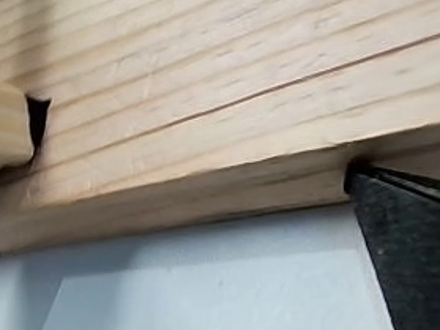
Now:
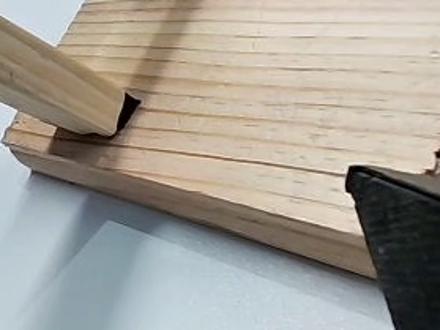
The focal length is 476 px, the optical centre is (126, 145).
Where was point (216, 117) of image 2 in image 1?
[169, 70]
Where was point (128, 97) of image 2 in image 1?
[31, 100]
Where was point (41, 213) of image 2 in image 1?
out of view
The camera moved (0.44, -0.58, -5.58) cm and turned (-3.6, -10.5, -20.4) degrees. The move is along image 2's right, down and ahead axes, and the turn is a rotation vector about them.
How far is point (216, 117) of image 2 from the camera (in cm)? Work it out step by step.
Match in image 1: (169, 70)
Lens distortion: small
Corrected for the turn = (169, 70) rotated by (3.6, 10.5, 20.4) degrees = (289, 73)
Disparity in x = 289 - 216 = 73 px
Pixels from centre = 289 - 126 = 163 px
Depth = (focal length * move right - pixels from centre * move ahead) / disparity = (476 * 0.44 - 163 * (-5.58)) / 73 = (209.44 - (-909.54)) / 73 = 1118.98 / 73 = 15.3 cm
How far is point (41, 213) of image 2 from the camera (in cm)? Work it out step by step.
Match in image 1: out of view, so can't triangulate
Depth ≈ 21.0 cm
